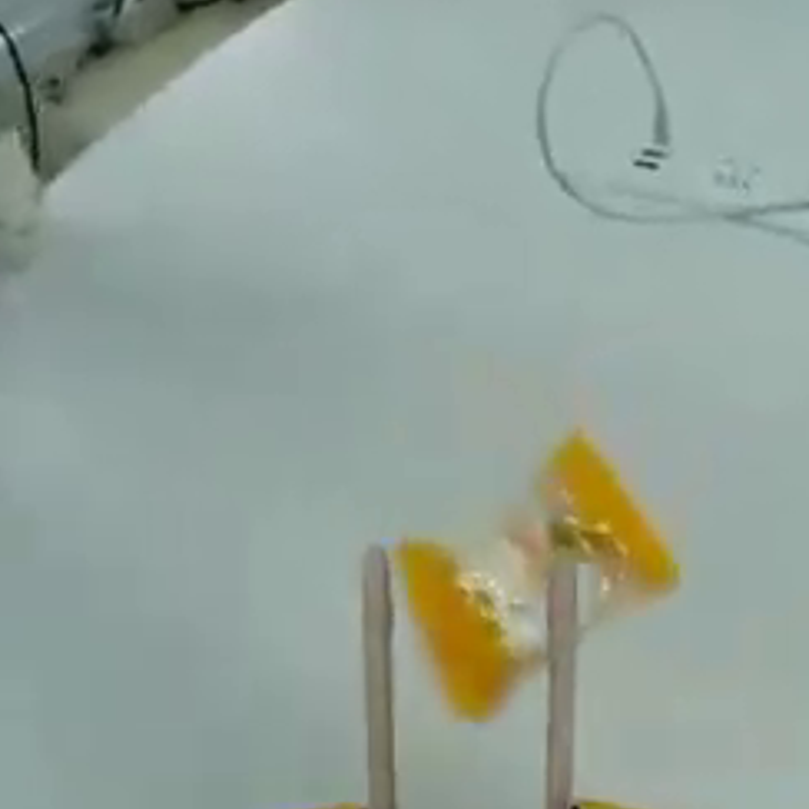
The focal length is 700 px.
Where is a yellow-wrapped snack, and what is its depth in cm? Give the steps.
Location: (479, 605)
Endpoints: (425, 642), (632, 499)
Size in pixels = √((632 − 425)² + (642 − 499)²) = 252 px
True size ≈ 7.1 cm
Distance = focal length × true size / size in pixels = 700 × 7.1 / 252 = 19.7 cm
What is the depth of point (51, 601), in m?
0.249
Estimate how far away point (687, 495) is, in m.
0.210
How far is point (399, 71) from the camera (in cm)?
41.3
